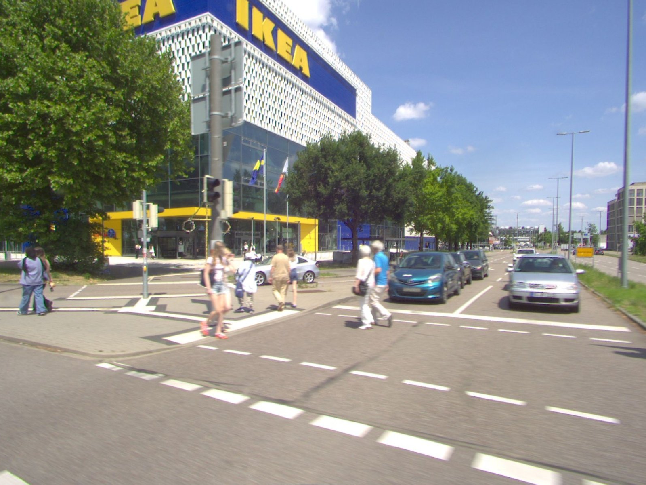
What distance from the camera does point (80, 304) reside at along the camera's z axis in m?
11.1

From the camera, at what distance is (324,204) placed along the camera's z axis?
31.5 metres

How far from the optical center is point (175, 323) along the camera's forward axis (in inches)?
336

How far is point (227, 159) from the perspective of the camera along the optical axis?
29.7 feet

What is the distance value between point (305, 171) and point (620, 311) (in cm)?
2610

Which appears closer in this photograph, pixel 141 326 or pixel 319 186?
pixel 141 326

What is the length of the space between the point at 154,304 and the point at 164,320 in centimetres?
296

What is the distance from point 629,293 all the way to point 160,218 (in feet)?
50.7

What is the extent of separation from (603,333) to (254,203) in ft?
205

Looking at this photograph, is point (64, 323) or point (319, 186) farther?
point (319, 186)

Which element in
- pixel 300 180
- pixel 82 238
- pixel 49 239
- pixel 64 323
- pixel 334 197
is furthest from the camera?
pixel 300 180

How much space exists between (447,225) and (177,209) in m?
35.4

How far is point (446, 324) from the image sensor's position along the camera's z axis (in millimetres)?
8441

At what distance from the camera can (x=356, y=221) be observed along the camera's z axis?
34.0 metres

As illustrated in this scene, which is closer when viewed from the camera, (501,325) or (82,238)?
(501,325)

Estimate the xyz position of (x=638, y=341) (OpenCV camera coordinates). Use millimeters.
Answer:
(5423, 1634, 7039)

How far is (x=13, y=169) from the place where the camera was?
18519 millimetres

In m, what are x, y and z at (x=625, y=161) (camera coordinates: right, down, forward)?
(10.82, -2.78, 14.76)

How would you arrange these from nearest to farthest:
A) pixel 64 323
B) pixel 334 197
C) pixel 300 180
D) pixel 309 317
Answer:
pixel 64 323
pixel 309 317
pixel 334 197
pixel 300 180

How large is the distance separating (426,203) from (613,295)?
139 ft

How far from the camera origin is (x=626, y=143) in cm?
1464

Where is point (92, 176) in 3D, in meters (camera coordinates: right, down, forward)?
(-12.34, -3.37, 20.75)

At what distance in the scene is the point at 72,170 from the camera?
61.5ft
